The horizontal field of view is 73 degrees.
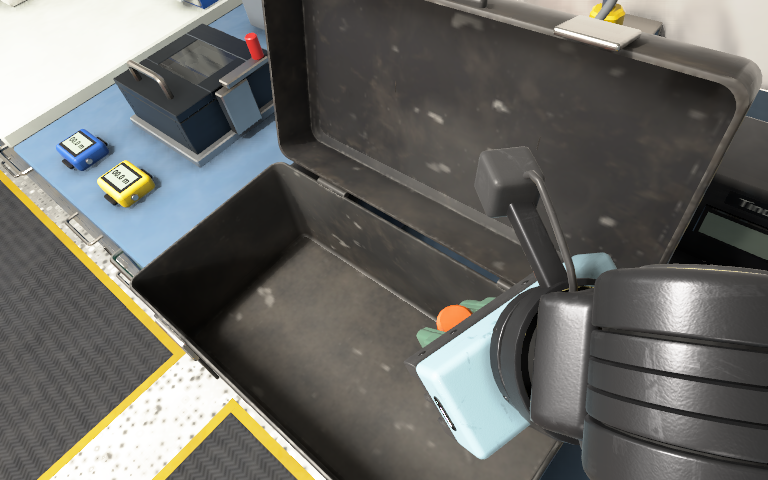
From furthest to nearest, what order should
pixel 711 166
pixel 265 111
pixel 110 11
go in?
pixel 110 11 > pixel 265 111 > pixel 711 166

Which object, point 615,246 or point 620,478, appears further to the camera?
point 615,246

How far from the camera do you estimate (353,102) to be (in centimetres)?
54.0

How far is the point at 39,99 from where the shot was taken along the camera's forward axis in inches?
38.66

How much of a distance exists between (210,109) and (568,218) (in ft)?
1.83

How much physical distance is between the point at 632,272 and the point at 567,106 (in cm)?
26.1

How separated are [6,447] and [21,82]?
3.683 ft

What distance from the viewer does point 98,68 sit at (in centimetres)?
102.2

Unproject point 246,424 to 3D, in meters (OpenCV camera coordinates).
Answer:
(-0.389, 0.522, 1.469)

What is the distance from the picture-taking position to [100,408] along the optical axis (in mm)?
1566

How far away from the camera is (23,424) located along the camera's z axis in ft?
5.15

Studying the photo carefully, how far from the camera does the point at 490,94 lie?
424 millimetres

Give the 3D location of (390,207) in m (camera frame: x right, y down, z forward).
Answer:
(0.006, -0.032, 0.512)

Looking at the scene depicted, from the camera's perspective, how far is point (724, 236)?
507mm

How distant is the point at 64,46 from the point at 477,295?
1.09 m

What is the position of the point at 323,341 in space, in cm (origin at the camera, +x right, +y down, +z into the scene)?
(-6.7, 11.2, 57.2)

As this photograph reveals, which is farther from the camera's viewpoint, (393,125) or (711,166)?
(393,125)

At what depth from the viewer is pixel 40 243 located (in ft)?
6.72

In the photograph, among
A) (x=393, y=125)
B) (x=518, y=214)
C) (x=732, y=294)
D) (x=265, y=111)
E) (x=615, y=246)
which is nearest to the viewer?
(x=732, y=294)

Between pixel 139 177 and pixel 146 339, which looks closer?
pixel 139 177

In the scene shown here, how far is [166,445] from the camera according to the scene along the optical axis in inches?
57.72

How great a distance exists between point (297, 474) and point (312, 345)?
0.95 meters

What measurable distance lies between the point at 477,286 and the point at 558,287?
25.0cm
